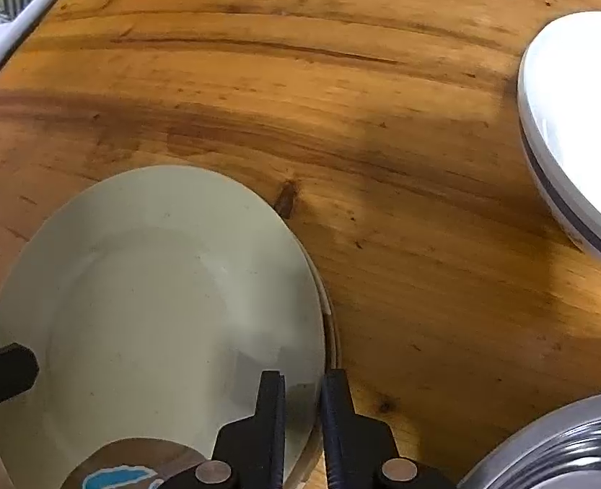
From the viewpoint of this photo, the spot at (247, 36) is 0.248 m away.
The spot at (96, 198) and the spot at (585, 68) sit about 0.193 m from each other.
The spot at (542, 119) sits 0.116 m from the camera.
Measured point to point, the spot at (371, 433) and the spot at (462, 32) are 0.216 m apart.
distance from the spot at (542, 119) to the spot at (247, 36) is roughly 0.190 m
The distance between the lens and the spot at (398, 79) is 0.208 m.
